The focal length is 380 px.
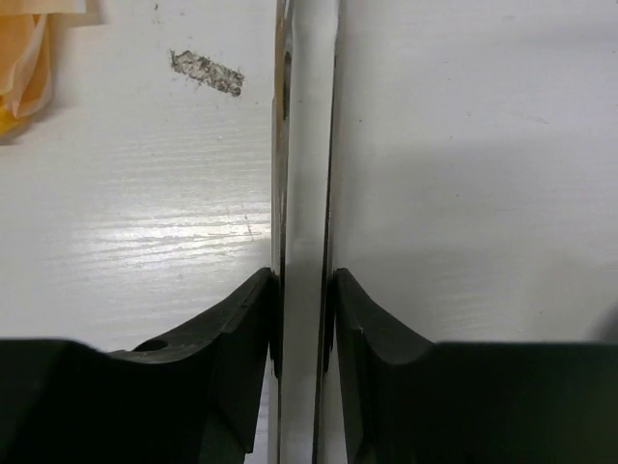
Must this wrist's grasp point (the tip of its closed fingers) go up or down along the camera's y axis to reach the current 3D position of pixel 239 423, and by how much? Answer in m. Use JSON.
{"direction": "down", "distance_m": 0.031}

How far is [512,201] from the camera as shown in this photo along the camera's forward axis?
152 millimetres

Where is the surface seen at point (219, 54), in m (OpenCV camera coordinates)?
(-0.039, -0.070, 0.150)

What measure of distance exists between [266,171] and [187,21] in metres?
0.068

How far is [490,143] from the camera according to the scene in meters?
0.151

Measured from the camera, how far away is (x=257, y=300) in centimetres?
11.7

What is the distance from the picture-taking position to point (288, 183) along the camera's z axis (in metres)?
0.151

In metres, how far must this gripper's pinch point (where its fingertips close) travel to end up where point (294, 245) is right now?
0.014

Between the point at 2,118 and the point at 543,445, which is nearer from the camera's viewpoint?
the point at 543,445

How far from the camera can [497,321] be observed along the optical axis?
0.499 feet

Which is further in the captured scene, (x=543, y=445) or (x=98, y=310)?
(x=98, y=310)

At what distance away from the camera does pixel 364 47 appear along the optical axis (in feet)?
0.494

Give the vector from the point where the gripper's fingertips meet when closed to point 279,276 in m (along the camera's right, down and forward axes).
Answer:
(-0.009, 0.000, 0.000)

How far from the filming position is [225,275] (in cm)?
15.1

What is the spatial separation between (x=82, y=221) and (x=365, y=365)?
13.6 cm

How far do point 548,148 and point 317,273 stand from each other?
0.348 ft

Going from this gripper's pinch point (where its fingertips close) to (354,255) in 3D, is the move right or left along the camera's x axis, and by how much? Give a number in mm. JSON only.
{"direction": "right", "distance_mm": 21}

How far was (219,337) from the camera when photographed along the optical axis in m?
0.081

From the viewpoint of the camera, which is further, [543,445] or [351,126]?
[351,126]

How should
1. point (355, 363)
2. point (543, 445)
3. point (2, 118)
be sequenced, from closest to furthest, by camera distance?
point (543, 445), point (355, 363), point (2, 118)

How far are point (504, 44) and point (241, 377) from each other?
6.15 inches

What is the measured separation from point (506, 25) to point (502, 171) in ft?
0.192

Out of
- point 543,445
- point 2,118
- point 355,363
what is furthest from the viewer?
point 2,118

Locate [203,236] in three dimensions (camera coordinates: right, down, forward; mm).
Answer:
(-46, 3, 151)

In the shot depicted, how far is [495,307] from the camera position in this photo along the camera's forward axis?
0.152 m

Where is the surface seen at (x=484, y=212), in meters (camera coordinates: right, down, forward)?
(0.067, -0.007, 0.152)
